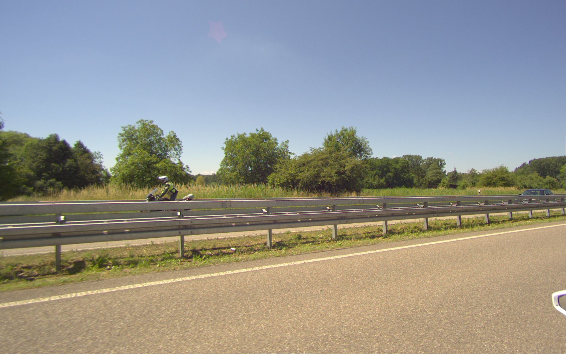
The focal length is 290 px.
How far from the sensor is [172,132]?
162 feet

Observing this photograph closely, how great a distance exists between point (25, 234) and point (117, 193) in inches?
616

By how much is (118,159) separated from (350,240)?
4451 centimetres

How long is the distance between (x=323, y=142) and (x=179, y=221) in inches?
1123

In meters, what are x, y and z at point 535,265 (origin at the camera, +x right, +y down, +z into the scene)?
(4.56, 1.51, 5.29)

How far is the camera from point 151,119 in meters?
47.5

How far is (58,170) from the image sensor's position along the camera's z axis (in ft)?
253

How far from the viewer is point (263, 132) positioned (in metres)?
52.2

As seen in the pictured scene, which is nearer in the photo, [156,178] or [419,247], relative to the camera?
[419,247]

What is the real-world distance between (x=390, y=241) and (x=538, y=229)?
6149 mm

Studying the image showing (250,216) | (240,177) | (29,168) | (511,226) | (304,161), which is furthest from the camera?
(240,177)

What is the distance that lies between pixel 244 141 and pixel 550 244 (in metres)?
48.7

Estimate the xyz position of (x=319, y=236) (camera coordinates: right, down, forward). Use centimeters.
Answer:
(94, 148, 785)

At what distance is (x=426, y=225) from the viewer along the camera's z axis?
391 inches

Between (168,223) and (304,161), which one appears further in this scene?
(304,161)

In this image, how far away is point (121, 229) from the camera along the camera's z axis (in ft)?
16.8

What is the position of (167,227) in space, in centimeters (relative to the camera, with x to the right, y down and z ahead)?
(-224, 88, 552)

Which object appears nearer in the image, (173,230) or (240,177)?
(173,230)

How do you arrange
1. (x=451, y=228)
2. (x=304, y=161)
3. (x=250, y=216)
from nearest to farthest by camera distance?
(x=250, y=216), (x=451, y=228), (x=304, y=161)

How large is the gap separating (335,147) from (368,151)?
15.1 ft

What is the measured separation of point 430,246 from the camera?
22.3 feet

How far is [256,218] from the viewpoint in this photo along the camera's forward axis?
632 cm

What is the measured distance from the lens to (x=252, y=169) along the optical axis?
1991 inches
